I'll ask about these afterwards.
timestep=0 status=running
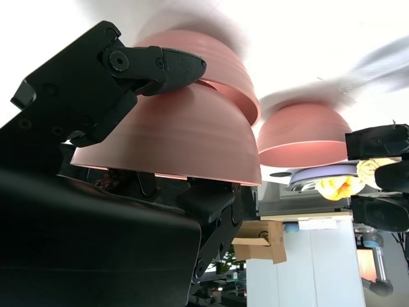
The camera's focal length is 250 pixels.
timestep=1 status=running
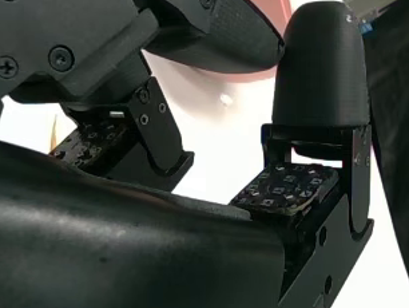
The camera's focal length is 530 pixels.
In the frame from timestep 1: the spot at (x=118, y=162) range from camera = 12.4 cm
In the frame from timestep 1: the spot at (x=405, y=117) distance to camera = 94.8 cm
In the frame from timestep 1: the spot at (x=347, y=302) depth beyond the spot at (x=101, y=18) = 30.1 cm
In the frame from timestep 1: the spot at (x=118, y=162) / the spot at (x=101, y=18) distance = 4.6 cm
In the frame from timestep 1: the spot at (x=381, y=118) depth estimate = 97.4 cm
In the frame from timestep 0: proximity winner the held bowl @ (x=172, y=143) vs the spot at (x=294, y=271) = the held bowl @ (x=172, y=143)
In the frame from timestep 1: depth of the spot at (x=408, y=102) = 96.0 cm
